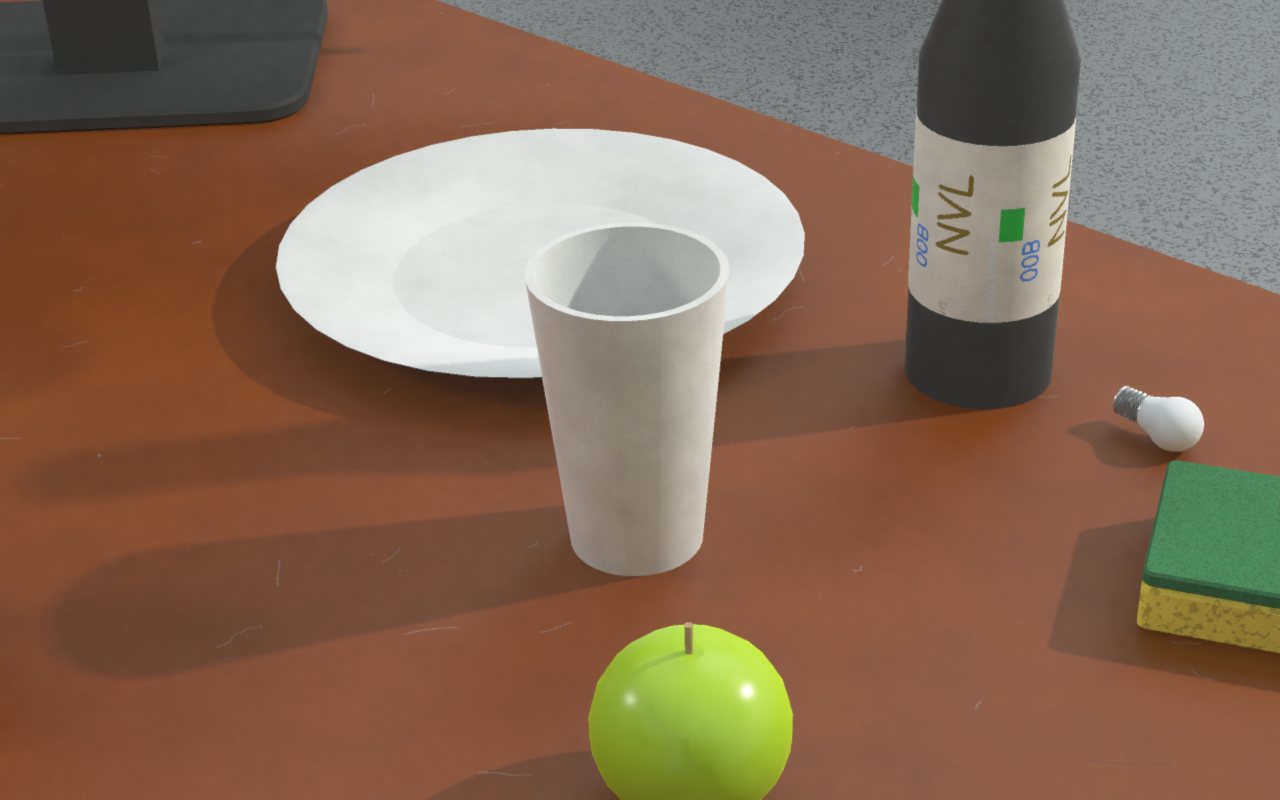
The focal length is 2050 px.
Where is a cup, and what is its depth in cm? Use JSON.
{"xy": [631, 386], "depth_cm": 67.9}
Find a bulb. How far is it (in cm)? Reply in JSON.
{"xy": [1162, 418], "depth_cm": 77.6}
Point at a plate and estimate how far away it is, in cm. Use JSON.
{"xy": [477, 223], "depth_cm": 95.7}
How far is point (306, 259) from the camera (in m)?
0.905
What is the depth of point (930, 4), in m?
3.143
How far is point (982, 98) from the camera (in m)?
0.747
